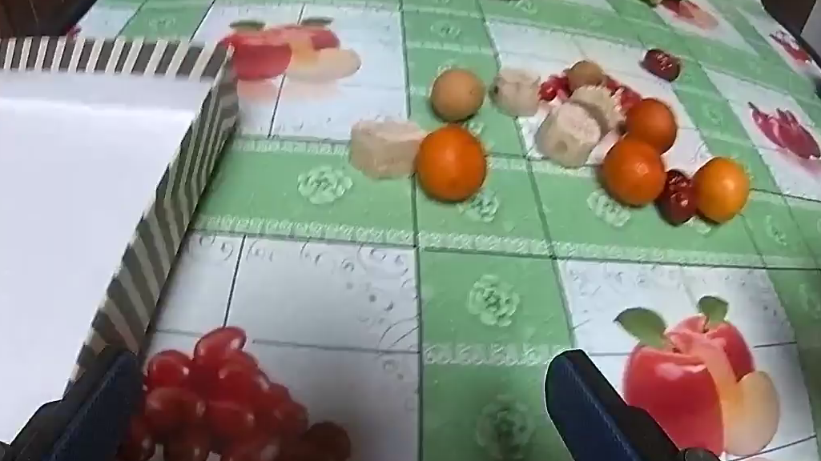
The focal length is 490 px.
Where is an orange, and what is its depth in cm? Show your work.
Position in the image: (452, 158)
Opposite edges: (450, 125), (450, 202)
Size in pixels = 202 − 125 = 77 px
Real size ≈ 3.2 cm
Depth = focal length × real size ÷ size in pixels = 490 × 3.2 ÷ 77 = 20.4 cm
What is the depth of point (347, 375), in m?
0.159
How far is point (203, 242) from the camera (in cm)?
19.2
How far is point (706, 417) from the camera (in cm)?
14.4
